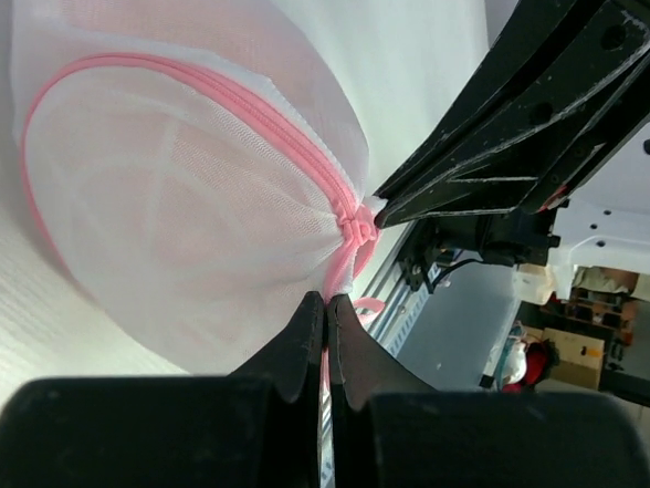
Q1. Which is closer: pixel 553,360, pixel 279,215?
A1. Pixel 279,215

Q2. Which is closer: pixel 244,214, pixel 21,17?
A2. Pixel 244,214

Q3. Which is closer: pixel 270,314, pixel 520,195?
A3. Pixel 270,314

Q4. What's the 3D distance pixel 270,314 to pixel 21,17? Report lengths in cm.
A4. Approx. 17 cm

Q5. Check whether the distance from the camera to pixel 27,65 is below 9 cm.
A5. No

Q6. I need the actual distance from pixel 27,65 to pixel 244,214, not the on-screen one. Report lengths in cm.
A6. Approx. 13 cm

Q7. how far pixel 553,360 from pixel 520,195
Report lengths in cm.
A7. Approx. 134 cm

